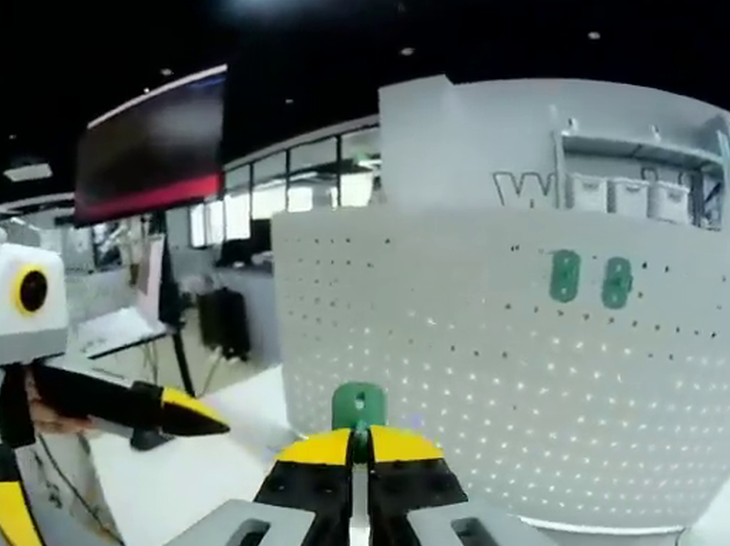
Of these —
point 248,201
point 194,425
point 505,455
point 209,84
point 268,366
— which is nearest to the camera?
point 194,425

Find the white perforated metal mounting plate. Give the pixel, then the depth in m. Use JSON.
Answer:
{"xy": [525, 391], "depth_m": 0.246}

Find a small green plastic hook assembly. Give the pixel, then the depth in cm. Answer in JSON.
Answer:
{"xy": [359, 404], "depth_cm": 12.2}

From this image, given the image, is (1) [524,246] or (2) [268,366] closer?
(1) [524,246]

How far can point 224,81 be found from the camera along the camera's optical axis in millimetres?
538

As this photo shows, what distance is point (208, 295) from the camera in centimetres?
242.6

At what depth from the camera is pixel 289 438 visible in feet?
1.477

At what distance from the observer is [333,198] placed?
4.060 meters

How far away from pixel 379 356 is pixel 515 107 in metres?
2.822

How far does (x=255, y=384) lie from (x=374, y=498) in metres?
0.655

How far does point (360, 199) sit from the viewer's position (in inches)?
149.73

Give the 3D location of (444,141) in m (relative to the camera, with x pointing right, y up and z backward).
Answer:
(0.724, 1.204, -2.500)

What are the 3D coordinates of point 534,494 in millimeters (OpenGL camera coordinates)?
(201, -255, -240)

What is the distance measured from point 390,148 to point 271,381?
262.2 centimetres

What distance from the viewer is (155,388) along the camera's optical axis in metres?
0.146

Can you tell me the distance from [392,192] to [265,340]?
1.797 meters

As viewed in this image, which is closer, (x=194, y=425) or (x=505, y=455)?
(x=194, y=425)

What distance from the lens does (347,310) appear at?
0.356 metres

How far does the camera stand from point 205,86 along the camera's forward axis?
0.538 meters
